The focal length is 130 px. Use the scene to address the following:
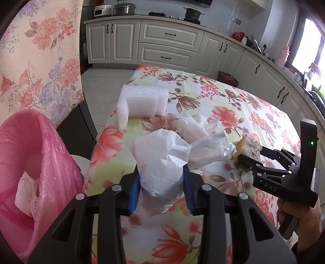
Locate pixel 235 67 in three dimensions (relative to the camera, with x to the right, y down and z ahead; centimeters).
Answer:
(100.6, -89.5, 131.3)

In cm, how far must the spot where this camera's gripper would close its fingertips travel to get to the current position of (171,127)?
11.1

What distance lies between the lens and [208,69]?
1.425 m

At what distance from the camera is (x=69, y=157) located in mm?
156

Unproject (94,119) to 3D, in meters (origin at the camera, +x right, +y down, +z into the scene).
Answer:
(-0.576, -0.120, 0.960)

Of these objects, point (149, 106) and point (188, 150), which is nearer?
point (188, 150)

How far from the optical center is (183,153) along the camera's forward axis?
9.9 centimetres

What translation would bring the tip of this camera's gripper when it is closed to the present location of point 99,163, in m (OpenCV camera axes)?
(-0.092, 0.010, 0.038)

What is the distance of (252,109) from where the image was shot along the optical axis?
33.2 centimetres

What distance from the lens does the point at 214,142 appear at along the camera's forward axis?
0.118 metres

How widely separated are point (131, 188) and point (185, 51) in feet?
5.279

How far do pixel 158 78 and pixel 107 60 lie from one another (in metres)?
1.554

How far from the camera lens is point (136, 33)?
1.111 meters

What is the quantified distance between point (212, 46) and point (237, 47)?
1.171 ft

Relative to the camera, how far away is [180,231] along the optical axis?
129 mm

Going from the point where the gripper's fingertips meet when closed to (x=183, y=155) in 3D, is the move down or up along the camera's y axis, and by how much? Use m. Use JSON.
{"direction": "up", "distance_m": 0.018}

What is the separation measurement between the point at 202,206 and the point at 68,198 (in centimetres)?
15.3

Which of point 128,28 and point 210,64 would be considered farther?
point 210,64

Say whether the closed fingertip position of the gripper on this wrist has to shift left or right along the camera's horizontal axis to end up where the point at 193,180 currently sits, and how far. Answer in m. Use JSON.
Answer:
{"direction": "right", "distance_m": 0.024}

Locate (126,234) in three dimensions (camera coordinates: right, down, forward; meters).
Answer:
(-0.046, 0.129, 0.117)

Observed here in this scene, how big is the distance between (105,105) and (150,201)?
1.153m

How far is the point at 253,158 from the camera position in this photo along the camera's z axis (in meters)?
0.180

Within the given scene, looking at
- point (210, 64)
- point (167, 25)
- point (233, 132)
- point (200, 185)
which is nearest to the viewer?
point (200, 185)

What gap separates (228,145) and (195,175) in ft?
0.187

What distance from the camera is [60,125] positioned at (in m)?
0.392

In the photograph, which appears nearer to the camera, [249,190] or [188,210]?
[188,210]

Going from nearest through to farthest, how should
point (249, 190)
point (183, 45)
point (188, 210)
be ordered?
point (188, 210)
point (249, 190)
point (183, 45)
